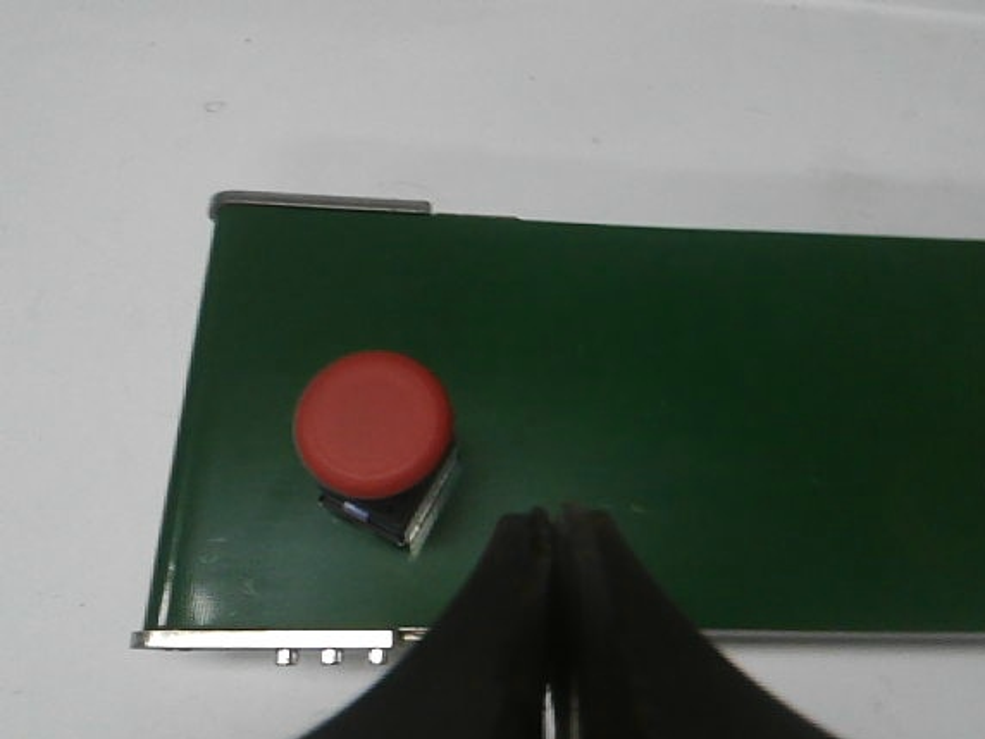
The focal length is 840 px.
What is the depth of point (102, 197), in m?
0.380
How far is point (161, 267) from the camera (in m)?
0.371
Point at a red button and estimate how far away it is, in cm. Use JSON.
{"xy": [372, 417], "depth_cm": 22.2}
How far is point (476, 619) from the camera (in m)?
0.088
